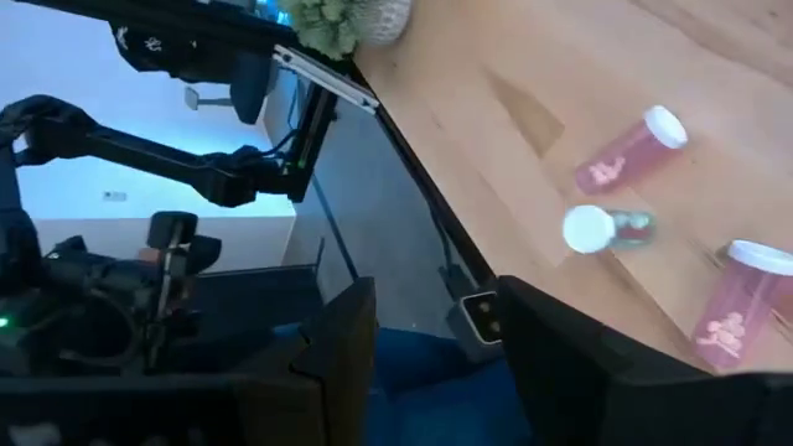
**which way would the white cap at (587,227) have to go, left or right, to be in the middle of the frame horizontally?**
left

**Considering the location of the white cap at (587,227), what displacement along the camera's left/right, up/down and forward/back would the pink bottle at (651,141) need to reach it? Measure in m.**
0.051 meters left, then 0.052 meters down, then 0.025 meters back

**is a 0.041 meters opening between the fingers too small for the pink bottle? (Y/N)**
N

